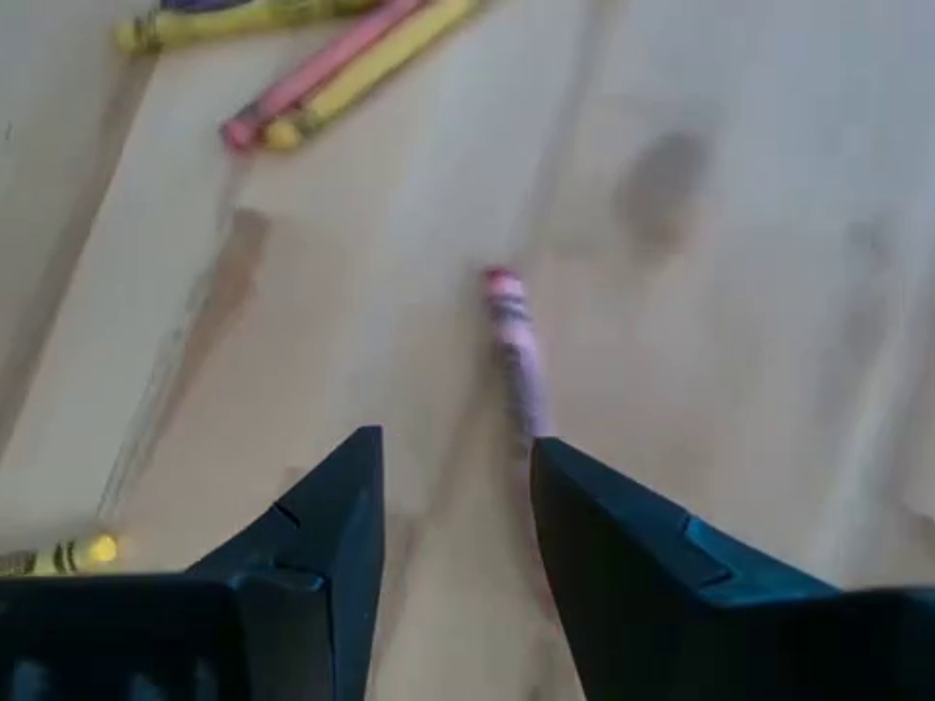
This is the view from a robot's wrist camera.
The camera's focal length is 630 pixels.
**Left or right of the claw is the pink crayon at column 289, row 90?
[A] right [B] left**
B

**How far must you still advance to be level with the pink crayon at column 289, row 90?
[A] 4.2 centimeters [B] 6.6 centimeters [C] 2.7 centimeters [D] 10.2 centimeters**
D

**what's the side-to-side gap from the fingers to the yellow crayon at column 80, row 555
[A] right: 10.4 centimeters [B] left: 10.4 centimeters**
B

**From the camera, how far is the yellow crayon at column 80, row 555?
[A] 17.6 centimeters [B] 27.7 centimeters**
A

